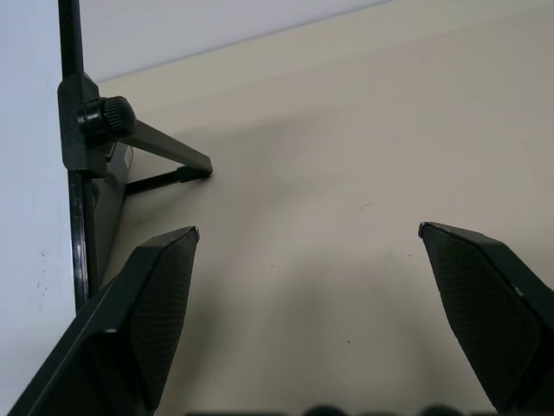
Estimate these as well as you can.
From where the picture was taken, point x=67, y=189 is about 5 inches away.
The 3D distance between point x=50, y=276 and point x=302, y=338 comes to 4 inches.
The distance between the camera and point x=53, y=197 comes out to 5 inches.
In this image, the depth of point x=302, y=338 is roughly 5 inches.
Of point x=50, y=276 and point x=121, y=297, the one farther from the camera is point x=50, y=276.
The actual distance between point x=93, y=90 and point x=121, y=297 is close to 4 inches.
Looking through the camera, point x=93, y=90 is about 5 inches away.
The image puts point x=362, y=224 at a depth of 7 inches.
